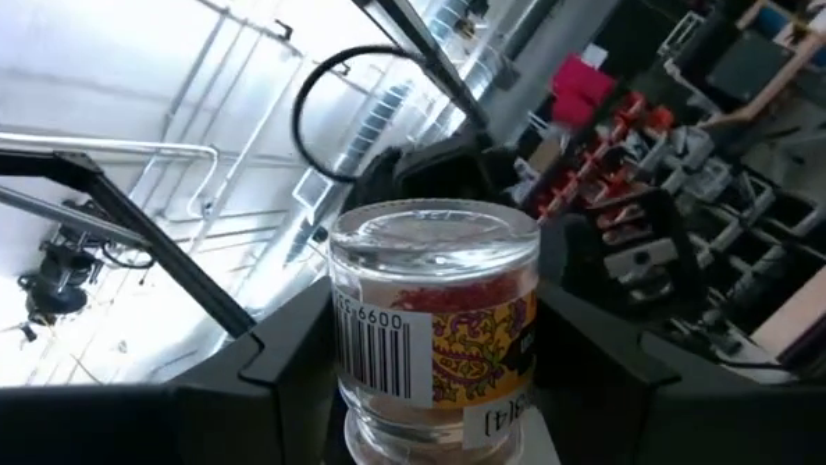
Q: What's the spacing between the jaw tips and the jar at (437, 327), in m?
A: 0.032
